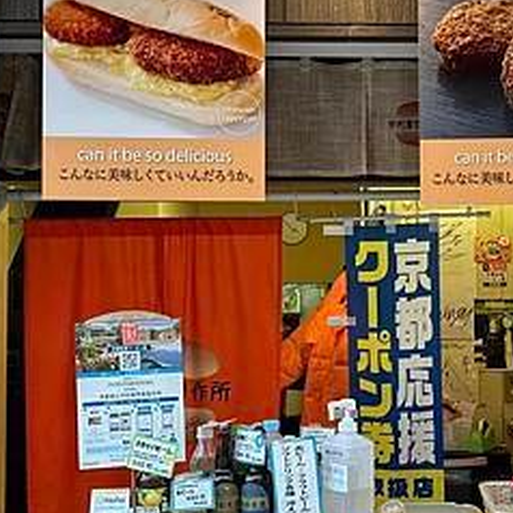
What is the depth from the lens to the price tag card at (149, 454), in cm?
334.9
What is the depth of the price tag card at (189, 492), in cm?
313.9
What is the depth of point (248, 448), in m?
3.191
